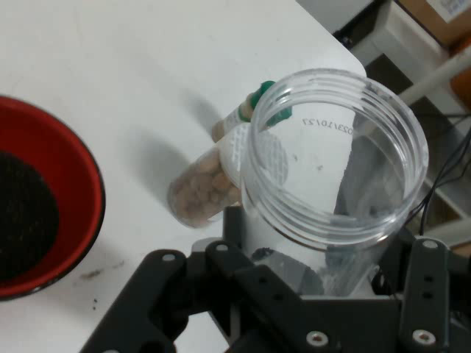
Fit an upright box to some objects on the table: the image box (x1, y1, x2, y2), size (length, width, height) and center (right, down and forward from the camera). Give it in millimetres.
1. jar of brown nuts: [168, 141, 241, 227]; [55, 18, 93]; [-36, 17, 427] mm

